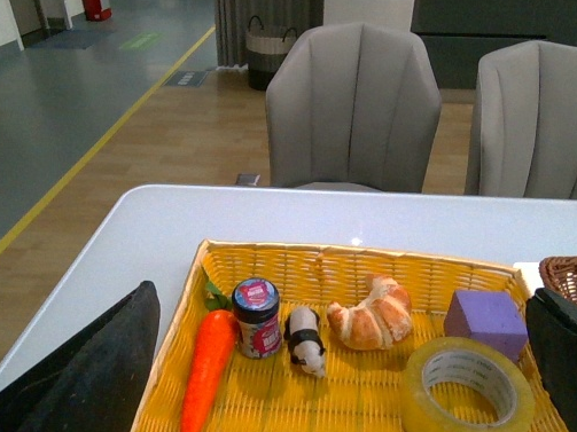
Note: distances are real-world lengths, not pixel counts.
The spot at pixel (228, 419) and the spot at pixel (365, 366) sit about 0.151 metres from each other.
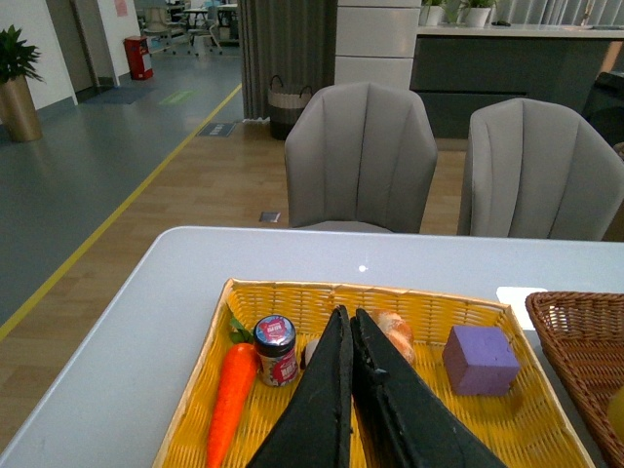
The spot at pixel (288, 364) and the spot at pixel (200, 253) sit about 0.364 metres from each other.
